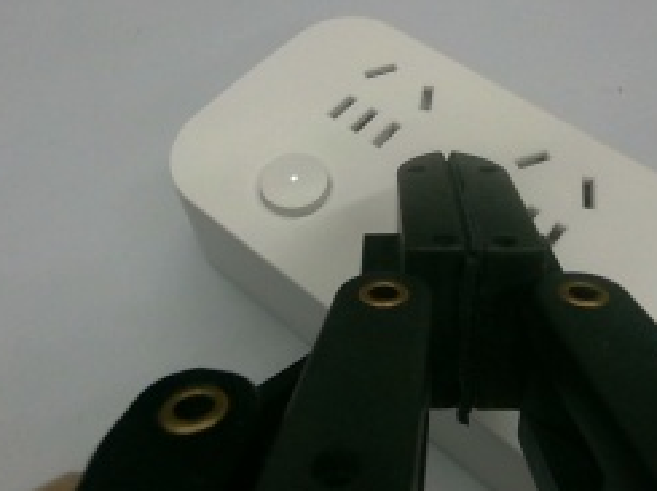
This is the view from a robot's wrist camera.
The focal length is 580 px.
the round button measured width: 1.5 centimetres
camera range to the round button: 12.6 centimetres
